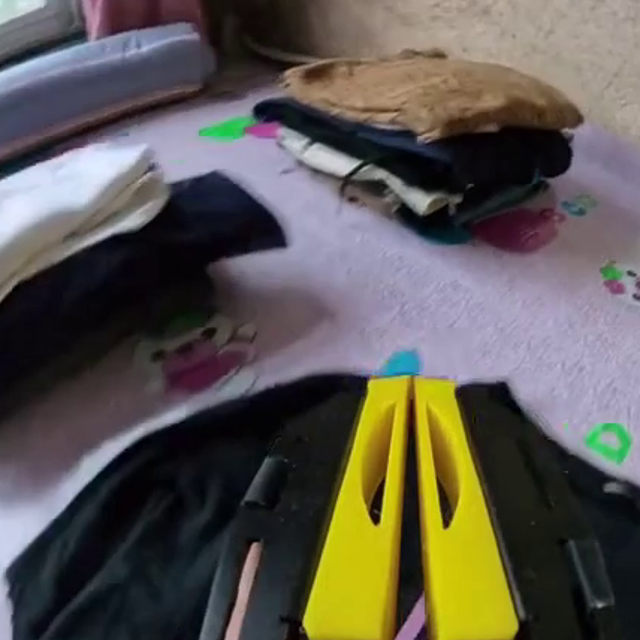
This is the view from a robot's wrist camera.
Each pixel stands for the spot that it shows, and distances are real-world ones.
* **Euclidean pixel (524, 30)–pixel (350, 129):** 53.2cm
* **sensor-to-pixel (524, 30) distance:** 70.1cm
* **pixel (180, 260) distance from viewpoint:** 38.7cm
